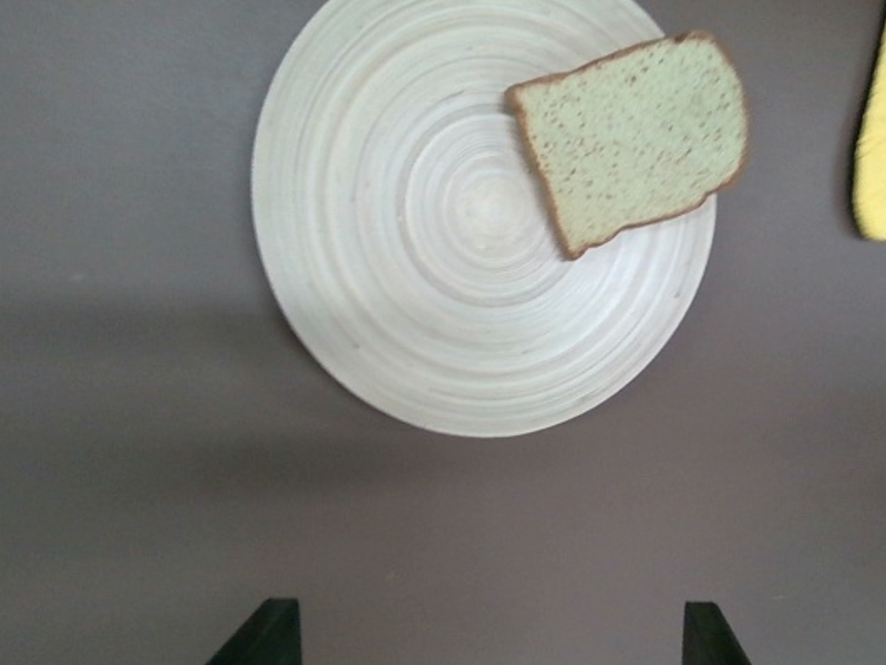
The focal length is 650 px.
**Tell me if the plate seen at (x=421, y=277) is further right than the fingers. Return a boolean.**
false

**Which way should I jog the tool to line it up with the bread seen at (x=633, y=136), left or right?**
right

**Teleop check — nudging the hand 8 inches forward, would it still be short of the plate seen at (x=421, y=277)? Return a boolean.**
true

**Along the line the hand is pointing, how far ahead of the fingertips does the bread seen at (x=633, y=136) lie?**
27.2 centimeters

